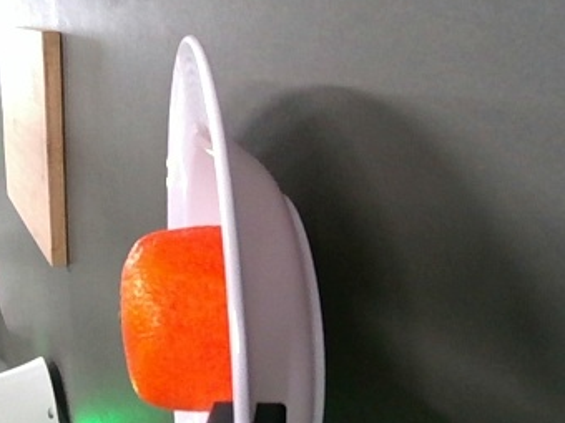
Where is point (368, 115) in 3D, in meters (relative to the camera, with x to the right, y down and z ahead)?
(0.029, -0.032, 0.216)

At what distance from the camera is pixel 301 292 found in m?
0.17

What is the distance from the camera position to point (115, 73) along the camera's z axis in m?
0.47

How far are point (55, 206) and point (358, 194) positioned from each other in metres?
0.50

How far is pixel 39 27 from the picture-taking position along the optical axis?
0.69 meters

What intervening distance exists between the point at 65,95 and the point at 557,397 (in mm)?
554

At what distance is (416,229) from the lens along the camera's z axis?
19.9 centimetres

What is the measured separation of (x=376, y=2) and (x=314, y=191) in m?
0.07

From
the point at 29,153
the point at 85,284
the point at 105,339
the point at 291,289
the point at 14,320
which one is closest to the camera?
the point at 291,289

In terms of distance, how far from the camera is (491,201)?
17.3cm

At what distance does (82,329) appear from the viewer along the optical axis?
63.1cm

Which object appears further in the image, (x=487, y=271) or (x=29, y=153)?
(x=29, y=153)

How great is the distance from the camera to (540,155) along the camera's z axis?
0.16m

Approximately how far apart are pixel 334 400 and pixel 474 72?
0.436ft

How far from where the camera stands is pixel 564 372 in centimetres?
15.7

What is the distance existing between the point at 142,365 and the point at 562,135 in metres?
0.14

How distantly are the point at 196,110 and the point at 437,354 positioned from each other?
0.13 m

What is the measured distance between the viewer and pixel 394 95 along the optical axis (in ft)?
0.67

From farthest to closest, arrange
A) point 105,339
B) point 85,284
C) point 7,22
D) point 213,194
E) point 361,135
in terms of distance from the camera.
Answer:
1. point 7,22
2. point 85,284
3. point 105,339
4. point 213,194
5. point 361,135

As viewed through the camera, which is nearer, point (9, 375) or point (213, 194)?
point (213, 194)

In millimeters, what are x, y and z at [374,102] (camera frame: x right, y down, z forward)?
(30, -36, 213)

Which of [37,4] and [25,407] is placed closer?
[37,4]

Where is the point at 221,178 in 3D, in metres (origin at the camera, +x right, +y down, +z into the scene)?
(-0.015, -0.008, 0.161)
